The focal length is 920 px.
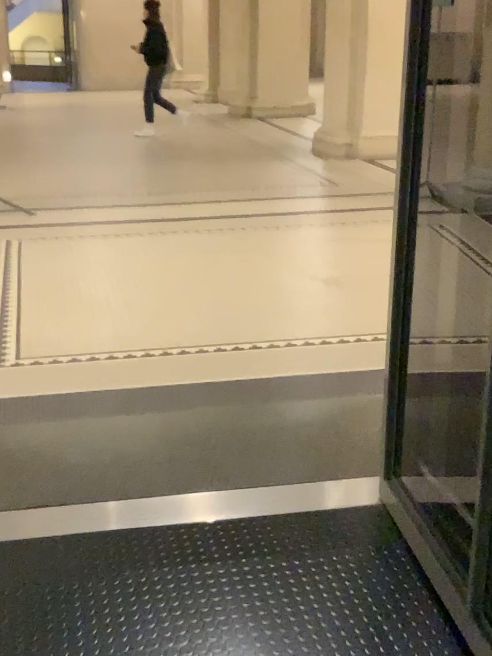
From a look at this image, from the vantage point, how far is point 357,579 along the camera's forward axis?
241 cm

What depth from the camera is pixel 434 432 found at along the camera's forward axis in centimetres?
310

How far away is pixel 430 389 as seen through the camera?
351 cm

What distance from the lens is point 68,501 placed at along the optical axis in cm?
275

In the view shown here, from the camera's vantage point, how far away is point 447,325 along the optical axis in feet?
14.1

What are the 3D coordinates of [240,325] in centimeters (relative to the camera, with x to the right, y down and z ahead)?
(-3, -1, 429)

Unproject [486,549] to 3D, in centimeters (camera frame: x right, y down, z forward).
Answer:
(57, 53, 226)

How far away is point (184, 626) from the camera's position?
222 centimetres

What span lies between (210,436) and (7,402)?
2.69 ft

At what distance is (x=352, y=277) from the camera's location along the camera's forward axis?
196 inches

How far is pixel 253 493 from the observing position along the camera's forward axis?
282 cm

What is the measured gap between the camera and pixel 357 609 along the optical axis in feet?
7.55

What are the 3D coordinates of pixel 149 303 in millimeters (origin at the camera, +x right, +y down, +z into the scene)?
(-478, -123, 4570)
